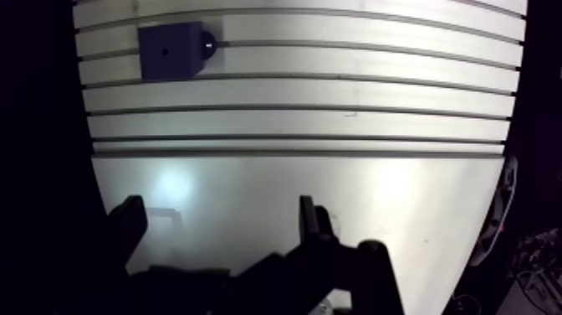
**Question:** How far into the scene is the spot at (449,30), counting from the camera?
(A) 664 mm
(B) 433 mm
**Answer:** B

**Question:** How far into the scene is the spot at (513,156), counting from the camera?
(A) 327 mm
(B) 529 mm
**Answer:** B

**Question:** How far into the scene is the spot at (343,235), counting from the camera?
(A) 1158 mm
(B) 598 mm
(C) 309 mm
**Answer:** B

**Question:** How far into the scene is the spot at (413,89), counting from the camera?
(A) 480 mm
(B) 239 mm
(C) 59 mm
(D) 119 mm
**Answer:** A

**Question:** How far into the scene is the spot at (327,21), counting from the camera?
(A) 233 mm
(B) 812 mm
(C) 125 mm
(D) 435 mm
**Answer:** D

**Question:** How far into the scene is the spot at (490,207), counting from the camera?
(A) 1191 mm
(B) 587 mm
(C) 289 mm
(D) 2416 mm
**Answer:** B

